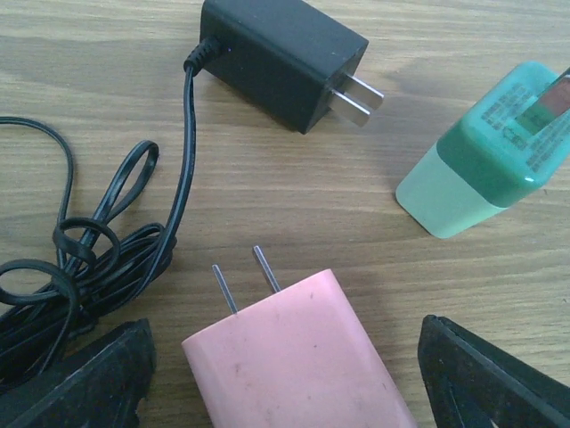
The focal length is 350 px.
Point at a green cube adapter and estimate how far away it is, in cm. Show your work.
Location: (501, 152)
Edges: (464, 115), (536, 190)
Size in pixels = √((536 - 464)² + (190 - 115)²) = 104 px
Actual size ≈ 2.6 cm
Depth = focal length × actual size / size in pixels = 350 × 2.6 / 104 = 8.8 cm
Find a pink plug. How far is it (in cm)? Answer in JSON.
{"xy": [291, 361], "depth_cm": 7.7}
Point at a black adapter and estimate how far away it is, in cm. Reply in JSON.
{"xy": [289, 58], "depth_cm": 10.7}
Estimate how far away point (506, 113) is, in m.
0.09
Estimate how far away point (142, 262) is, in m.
0.10
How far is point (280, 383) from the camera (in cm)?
7.5
